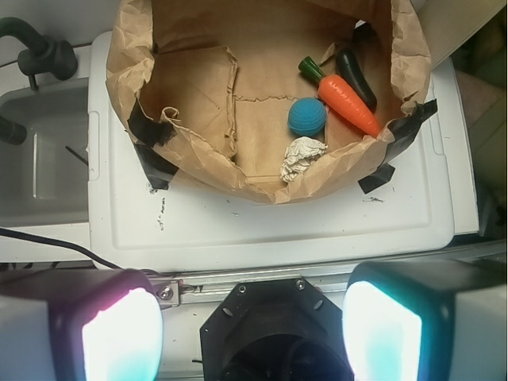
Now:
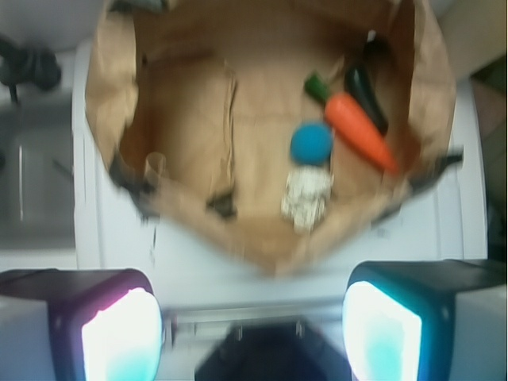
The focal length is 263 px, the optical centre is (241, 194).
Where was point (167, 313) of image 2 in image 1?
[173, 278]
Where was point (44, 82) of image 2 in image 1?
[62, 71]
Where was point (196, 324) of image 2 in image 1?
[202, 285]
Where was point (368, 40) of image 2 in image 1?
[356, 28]
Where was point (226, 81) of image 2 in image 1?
[229, 66]
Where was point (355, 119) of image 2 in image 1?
[346, 95]
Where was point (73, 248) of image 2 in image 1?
[86, 219]
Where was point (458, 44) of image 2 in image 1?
[436, 29]
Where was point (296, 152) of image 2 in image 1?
[293, 124]
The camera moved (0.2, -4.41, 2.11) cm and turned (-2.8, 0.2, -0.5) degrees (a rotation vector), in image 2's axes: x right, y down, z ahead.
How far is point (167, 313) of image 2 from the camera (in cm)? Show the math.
In image 1: (173, 278)
Lens distortion: small
With the camera's turn undone = (173, 278) rotated by (2.8, -0.2, 0.5) degrees = (172, 264)
Disparity in y = 264 - 313 = -49 px
Pixels from centre = 264 - 194 = 70 px
Depth = (focal length * move down - pixels from centre * move ahead) / disparity = (263 * (-4.41) - 70 * 2.11) / (-49) = (-1159.83 - 147.7) / (-49) = -1307.53 / (-49) = 26.7 cm
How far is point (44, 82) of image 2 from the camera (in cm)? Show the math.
In image 1: (62, 71)
Lens distortion: too large to triangulate
Depth: about 27.7 cm
